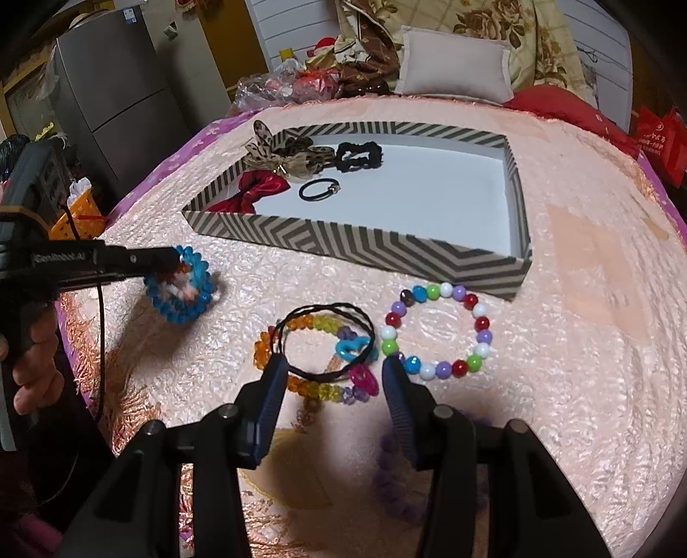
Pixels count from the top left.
The distance from the camera to point (186, 223) is 0.31 m.
The distance between the lens and point (508, 320) is 0.14 m.
The camera sees point (255, 75) at a depth of 0.80 m.
From where the picture was taken, point (195, 297) is about 0.18 m away.
Point (186, 223) and point (376, 338) are 0.30 m apart.
